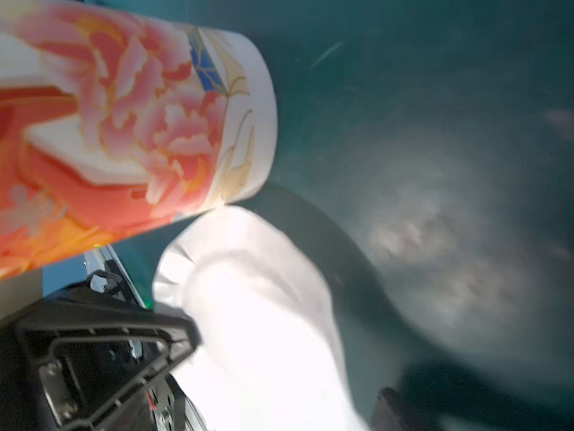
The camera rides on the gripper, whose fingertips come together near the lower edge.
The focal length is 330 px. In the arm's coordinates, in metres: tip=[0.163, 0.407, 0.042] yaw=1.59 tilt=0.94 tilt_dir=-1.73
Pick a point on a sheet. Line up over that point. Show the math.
Sheet: pixel (268, 331)
Going straight down, the gripper lands at: (330, 375)
Gap right in the picture ≈ -0.030 m
Gap up in the picture ≈ 0.002 m
Picture right, in the arm's axes = (cos(yaw), sin(yaw)) = (cos(1.59), sin(1.59)) = (-0.019, 1.000)
Picture up, in the arm's axes = (-sin(yaw), cos(yaw)) = (-1.000, -0.019)
Move = gap right × picture right + gap up × picture up = -0.030 × (-0.019, 1.000) + 0.002 × (-1.000, -0.019) = (-0.001, -0.030) m
Goal = tip + move = (0.163, 0.407) + (-0.001, -0.030) = (0.162, 0.377) m
Length of the move = √((-0.001)² + (-0.030)²) = 0.030 m
Lined up before the move (within 0.02 m)? 0.030 ≥ 0.02, so no
